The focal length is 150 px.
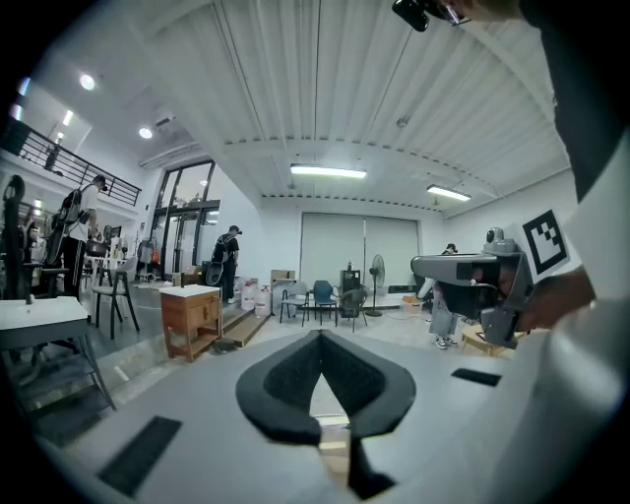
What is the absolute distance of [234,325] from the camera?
6.465ft

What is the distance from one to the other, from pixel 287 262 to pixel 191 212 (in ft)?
12.46

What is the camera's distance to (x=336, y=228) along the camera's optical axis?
150.63 inches

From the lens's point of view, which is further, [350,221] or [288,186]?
[350,221]

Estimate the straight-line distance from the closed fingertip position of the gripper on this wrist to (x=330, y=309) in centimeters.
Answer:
338.2

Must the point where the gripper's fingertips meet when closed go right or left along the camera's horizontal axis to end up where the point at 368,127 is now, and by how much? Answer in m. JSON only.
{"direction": "right", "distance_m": 0.646}

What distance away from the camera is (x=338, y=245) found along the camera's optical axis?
12.421ft

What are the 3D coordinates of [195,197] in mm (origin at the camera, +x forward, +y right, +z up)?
(4041, -4127, 1914)

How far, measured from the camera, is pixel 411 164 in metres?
1.87

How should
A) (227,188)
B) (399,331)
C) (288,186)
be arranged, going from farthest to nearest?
(227,188) → (288,186) → (399,331)

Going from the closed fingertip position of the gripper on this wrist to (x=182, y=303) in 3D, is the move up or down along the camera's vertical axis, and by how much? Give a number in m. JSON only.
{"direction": "down", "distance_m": 0.401}

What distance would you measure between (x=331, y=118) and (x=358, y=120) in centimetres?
33.9

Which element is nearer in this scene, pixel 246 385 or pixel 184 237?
pixel 246 385

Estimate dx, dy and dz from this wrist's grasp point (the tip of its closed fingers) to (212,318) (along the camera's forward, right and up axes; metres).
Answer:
(1.296, -1.200, -0.685)

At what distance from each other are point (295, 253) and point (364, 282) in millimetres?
1901

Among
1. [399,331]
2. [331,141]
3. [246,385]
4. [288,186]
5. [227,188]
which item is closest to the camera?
[246,385]

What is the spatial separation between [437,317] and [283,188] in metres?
3.78

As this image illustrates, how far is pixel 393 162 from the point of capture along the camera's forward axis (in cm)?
191.1

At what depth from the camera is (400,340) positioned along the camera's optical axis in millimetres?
1854

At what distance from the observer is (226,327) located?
1.76 m

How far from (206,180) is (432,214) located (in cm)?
746.6

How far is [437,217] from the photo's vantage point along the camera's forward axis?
3786 mm

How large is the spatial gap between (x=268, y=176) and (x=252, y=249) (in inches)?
71.35

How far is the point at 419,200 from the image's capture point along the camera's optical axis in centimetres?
329.2

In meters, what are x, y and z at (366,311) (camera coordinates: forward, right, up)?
(3.329, 1.187, -1.391)

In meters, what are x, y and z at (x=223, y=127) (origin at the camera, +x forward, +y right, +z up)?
(1.439, -1.249, 1.697)

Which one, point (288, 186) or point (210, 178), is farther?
point (210, 178)
